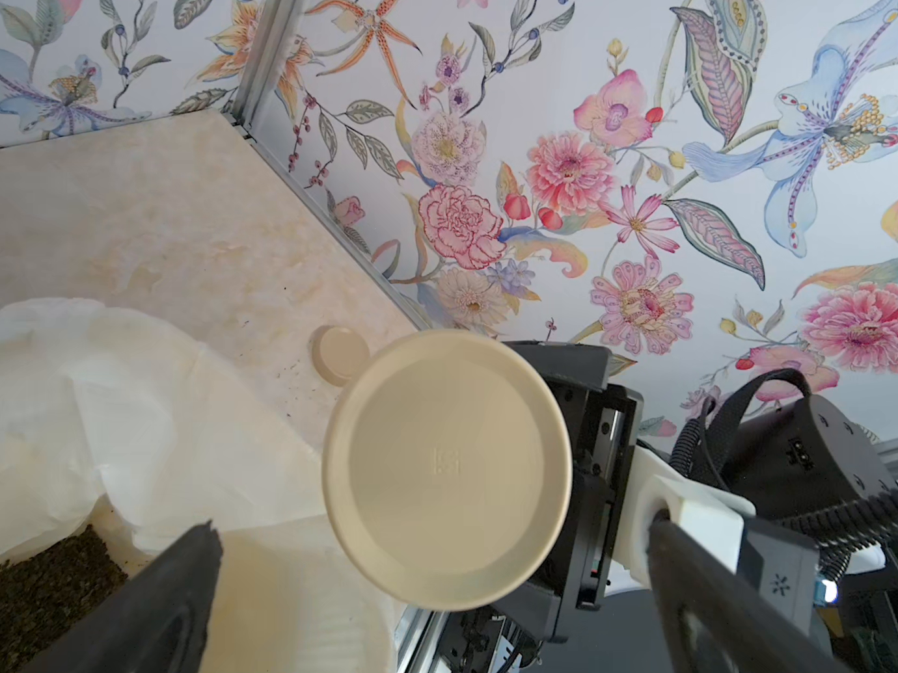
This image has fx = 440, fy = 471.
Tell me if the beige lid at column 449, row 460 would slide into a 0.2 m opening without touching the sides.
yes
